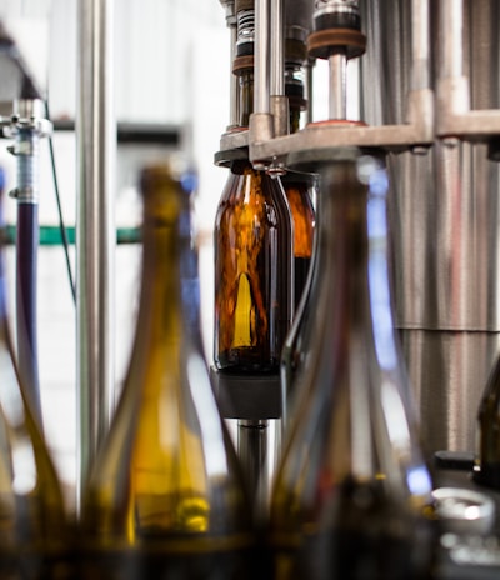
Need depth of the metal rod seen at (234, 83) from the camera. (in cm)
100.6
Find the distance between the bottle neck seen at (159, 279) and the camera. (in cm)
65.8
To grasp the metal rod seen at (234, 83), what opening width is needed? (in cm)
0.8
